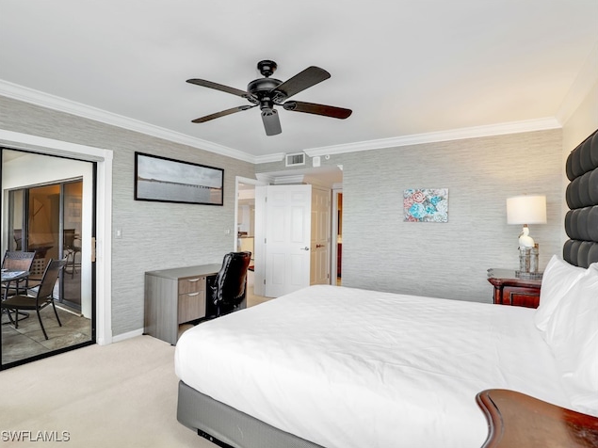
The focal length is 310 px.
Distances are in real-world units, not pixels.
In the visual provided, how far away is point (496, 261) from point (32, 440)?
4.42 metres

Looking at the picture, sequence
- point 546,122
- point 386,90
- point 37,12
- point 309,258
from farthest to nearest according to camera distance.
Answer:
point 309,258, point 546,122, point 386,90, point 37,12

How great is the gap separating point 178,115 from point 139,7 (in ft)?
5.70

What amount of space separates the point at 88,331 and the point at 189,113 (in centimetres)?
267

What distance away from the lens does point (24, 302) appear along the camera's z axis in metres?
2.99

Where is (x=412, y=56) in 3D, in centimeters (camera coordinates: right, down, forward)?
(80, -118, 218)

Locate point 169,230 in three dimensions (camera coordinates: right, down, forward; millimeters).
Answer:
(-1695, 80, 4009)

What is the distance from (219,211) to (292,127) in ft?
5.95

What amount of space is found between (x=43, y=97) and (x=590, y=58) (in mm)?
4453

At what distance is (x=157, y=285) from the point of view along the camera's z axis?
3589 mm

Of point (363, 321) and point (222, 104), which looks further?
point (222, 104)

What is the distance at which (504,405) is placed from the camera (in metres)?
0.86

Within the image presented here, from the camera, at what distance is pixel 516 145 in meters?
3.55

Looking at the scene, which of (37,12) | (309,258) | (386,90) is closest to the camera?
(37,12)

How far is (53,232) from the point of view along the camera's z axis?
3220 mm

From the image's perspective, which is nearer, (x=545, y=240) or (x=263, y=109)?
(x=263, y=109)

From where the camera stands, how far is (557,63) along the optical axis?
2.25 meters

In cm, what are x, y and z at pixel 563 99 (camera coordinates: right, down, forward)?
(245, -115, 285)

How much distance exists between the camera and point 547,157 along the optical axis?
342 cm

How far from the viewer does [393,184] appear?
13.9ft

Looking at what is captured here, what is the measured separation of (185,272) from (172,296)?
0.42m

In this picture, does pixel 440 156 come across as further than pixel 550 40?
Yes

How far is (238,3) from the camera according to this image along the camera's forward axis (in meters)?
1.66
